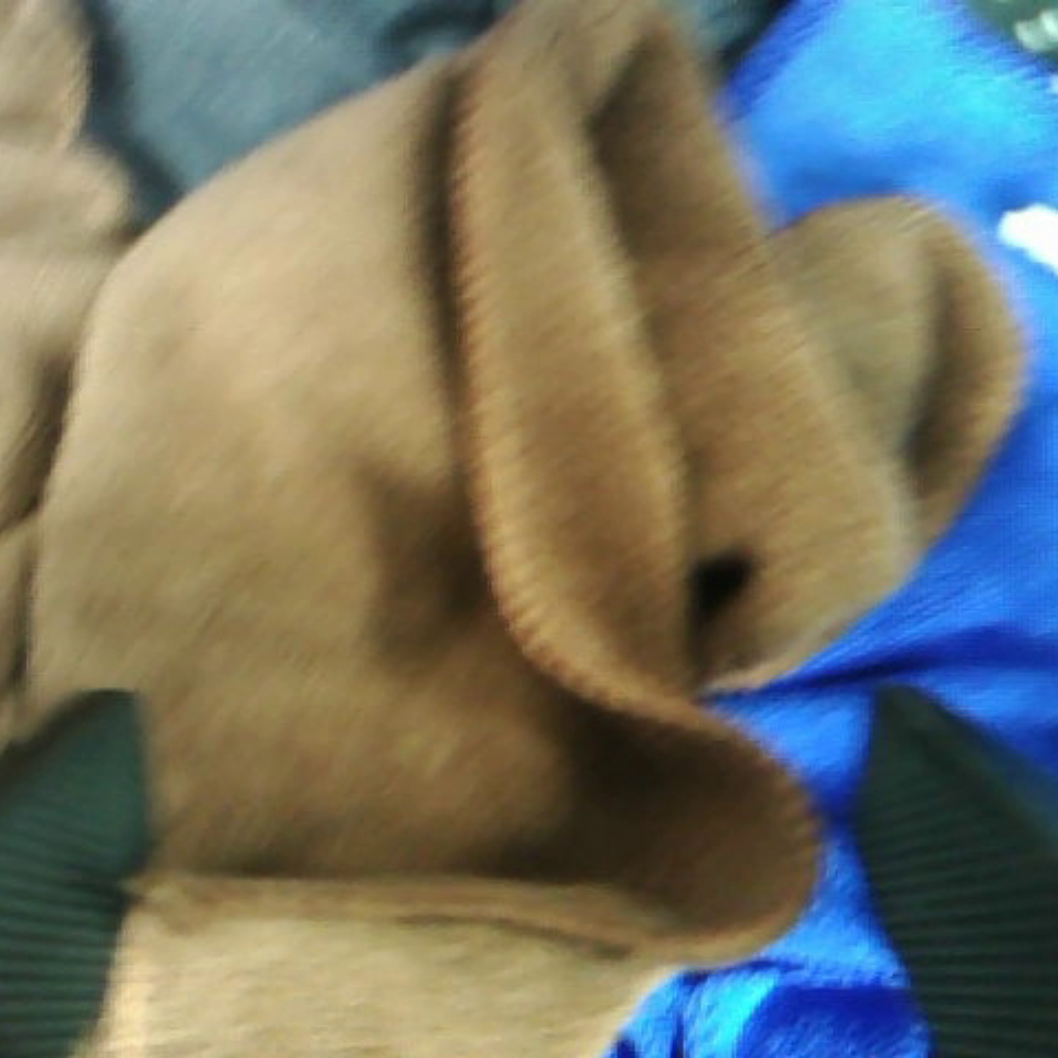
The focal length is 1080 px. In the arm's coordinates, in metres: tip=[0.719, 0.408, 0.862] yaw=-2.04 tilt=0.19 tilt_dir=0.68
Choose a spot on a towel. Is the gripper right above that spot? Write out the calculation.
Towel: at (351, 505)
Spot straight below the gripper: (508, 737)
Offset right in the image ≈ -0.018 m
Offset up in the image ≈ 0.025 m
Image right, in the arm's axes = (cos(yaw), sin(yaw)) = (cos(-2.04), sin(-2.04)) = (-0.452, -0.892)
Image up, in the arm's axes = (-sin(yaw), cos(yaw)) = (0.892, -0.452)
Move = offset right * image right + offset up * image up = -0.018 * (-0.452, -0.892) + 0.025 * (0.892, -0.452) = (0.030, 0.005) m
Target = tip + move = (0.719, 0.408) + (0.030, 0.005) = (0.749, 0.413) m
Length of the move = sqrt(0.030^2 + 0.005^2) = 0.030 m
Lined up (within 0.02 m)? 0.030 >= 0.02, so no
